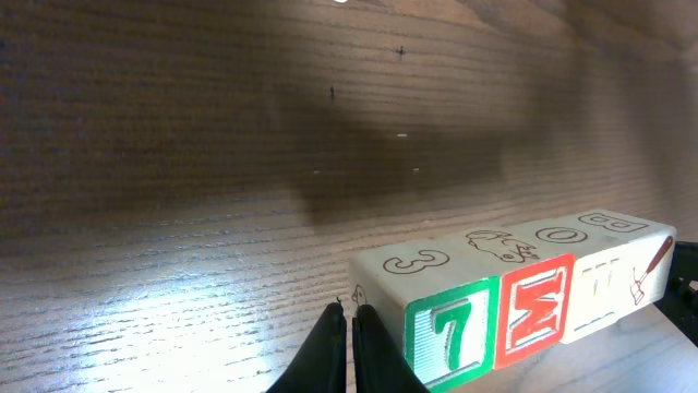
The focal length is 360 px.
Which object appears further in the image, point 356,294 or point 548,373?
point 548,373

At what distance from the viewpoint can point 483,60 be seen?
180mm

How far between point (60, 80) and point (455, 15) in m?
0.16

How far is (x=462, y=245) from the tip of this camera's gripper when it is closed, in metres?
0.04

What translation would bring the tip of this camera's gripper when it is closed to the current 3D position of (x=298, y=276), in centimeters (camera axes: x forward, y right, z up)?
(5.0, -2.1, 0.1)

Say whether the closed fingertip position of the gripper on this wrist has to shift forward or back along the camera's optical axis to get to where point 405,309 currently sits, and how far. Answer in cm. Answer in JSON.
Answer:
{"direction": "back", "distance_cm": 1.7}

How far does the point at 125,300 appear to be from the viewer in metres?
0.12

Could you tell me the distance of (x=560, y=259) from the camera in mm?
98

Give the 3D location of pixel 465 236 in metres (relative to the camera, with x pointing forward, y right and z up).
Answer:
(0.116, 0.037, -0.013)

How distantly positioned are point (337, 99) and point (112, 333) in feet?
0.37

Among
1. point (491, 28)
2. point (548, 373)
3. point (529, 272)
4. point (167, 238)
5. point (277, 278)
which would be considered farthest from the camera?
point (548, 373)

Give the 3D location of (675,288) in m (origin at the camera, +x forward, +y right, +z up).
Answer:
(0.135, 0.125, -0.035)

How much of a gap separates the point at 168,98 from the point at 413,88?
10.1 centimetres

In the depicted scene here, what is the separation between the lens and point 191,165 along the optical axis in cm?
11.9

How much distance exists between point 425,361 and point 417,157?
0.10 meters

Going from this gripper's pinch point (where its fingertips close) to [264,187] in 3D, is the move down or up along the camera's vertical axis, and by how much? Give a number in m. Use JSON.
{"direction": "up", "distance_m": 0.037}

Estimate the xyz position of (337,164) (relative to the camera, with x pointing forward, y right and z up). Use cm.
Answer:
(14.6, -0.6, 1.4)

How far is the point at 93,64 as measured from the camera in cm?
10.2

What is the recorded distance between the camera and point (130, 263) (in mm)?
114

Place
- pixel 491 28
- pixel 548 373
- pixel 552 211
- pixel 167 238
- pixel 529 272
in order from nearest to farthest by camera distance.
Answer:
pixel 529 272
pixel 167 238
pixel 491 28
pixel 552 211
pixel 548 373

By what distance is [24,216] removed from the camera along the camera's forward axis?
9.9cm

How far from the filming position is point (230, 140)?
0.407ft

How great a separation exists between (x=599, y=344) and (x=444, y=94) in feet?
0.88

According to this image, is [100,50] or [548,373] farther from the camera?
[548,373]

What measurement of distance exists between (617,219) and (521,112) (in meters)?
0.09

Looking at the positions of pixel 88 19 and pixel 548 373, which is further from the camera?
pixel 548 373

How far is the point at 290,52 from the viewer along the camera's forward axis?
0.13m
